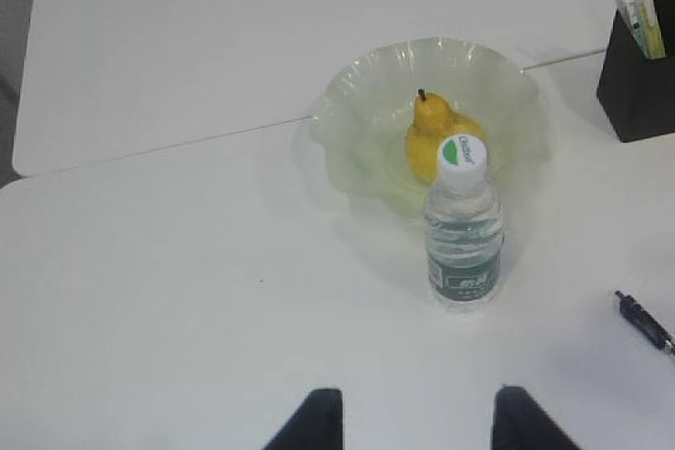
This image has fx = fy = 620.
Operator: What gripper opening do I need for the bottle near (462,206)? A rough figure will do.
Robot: 5 cm
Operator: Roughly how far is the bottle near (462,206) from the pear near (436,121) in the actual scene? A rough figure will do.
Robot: 16 cm
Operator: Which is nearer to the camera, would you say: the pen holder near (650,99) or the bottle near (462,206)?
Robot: The bottle
